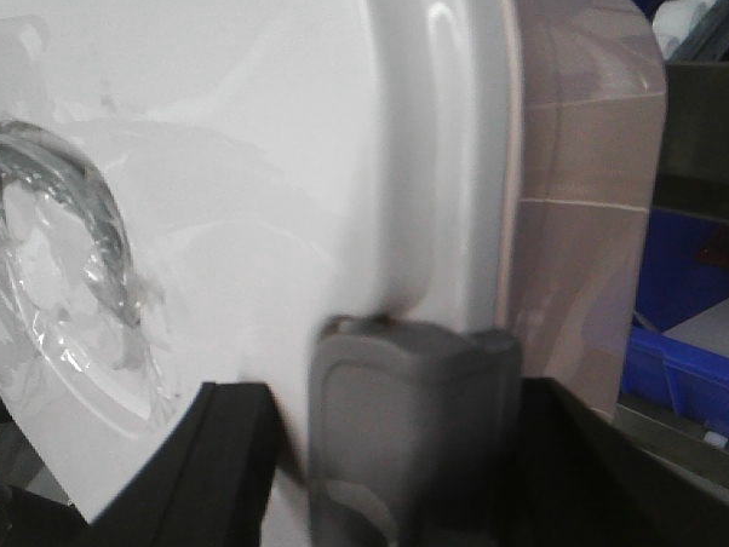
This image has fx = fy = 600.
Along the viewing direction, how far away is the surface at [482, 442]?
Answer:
roughly 8.4 cm
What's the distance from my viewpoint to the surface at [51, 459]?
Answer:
roughly 22.2 cm
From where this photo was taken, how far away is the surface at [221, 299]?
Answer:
roughly 11.0 cm
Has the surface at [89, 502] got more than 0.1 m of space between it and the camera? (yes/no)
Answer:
yes
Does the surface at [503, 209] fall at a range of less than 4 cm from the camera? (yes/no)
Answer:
no
